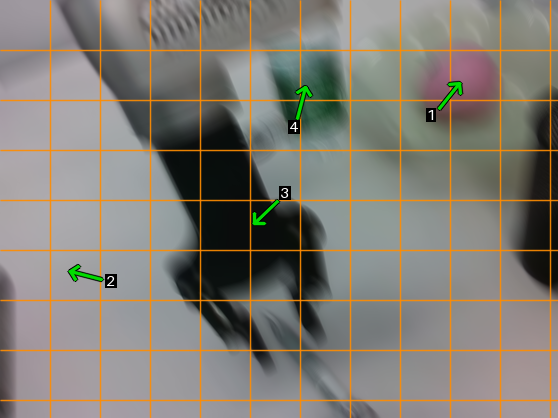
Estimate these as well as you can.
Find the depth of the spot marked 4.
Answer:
around 43.4 centimetres
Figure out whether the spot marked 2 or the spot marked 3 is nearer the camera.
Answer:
the spot marked 3
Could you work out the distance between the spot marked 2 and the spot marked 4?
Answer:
around 24.4 centimetres
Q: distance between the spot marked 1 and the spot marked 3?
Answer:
around 27.0 centimetres
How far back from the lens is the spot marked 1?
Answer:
around 43.8 centimetres
